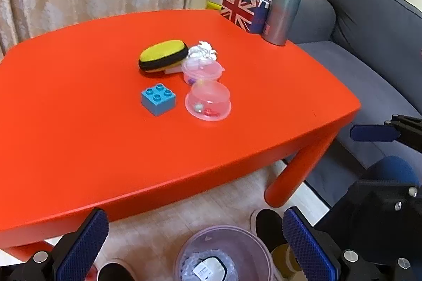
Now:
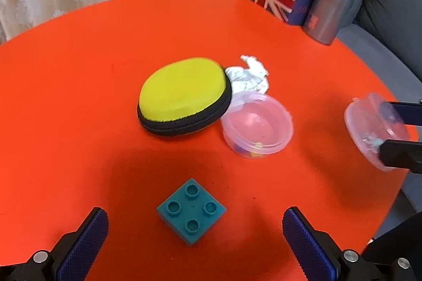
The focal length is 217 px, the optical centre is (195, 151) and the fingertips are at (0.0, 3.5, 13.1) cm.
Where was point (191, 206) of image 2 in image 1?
[158, 91]
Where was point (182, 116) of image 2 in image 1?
[158, 58]
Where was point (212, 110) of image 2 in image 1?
[174, 56]
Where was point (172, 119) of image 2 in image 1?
[153, 59]
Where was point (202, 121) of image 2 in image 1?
[169, 60]
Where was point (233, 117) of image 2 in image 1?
[189, 68]
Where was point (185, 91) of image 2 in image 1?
[162, 49]
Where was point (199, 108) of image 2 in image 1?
[167, 54]
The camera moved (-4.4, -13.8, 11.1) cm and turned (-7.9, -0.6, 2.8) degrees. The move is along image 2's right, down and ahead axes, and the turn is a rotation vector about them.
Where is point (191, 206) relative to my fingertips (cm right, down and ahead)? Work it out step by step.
Same point in image 1: (158, 91)
Lens distortion: small
Corrected for the turn = (158, 91) rotated by (7.9, 0.6, -2.8) degrees = (155, 59)
Disparity in y = 59 - 206 = -147 px
Pixels from centre = 59 - 151 = -92 px
Depth = (focal length × move down - pixels from centre × move ahead) / disparity = (217 × (-13.8) - (-92) × 11.1) / (-147) = (-2994.6 - (-1021.2)) / (-147) = -1973.4 / (-147) = 13.4 cm
Right of the camera = (x - centre x) × depth / focal length = (191 - 195) × 13.4 / 217 = -0.2 cm
Down from the camera = (y - centre y) × depth / focal length = (206 - 151) × 13.4 / 217 = 3.4 cm
From the fingertips = (right, down, depth) - fingertips = (-0.2, 3.4, 13.4) - (0.0, 3.5, 13.1) = (-0.2, -0.1, 0.3) cm
Between the fingers? yes
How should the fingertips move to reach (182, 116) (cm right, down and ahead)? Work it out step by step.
Same point in image 1: (158, 58)
Lens distortion: too large to triangulate
Depth by eye ≈ 14.1 cm
Right of the camera = (x - centre x) × depth / focal length = (182 - 195) × 14.1 / 217 = -0.8 cm
Down from the camera = (y - centre y) × depth / focal length = (116 - 151) × 14.1 / 217 = -2.3 cm
From the fingertips = (right, down, depth) - fingertips = (-0.8, -2.3, 14.1) - (0.0, 3.5, 13.1) = (-0.8, -5.8, 1.0) cm
Between the fingers? no
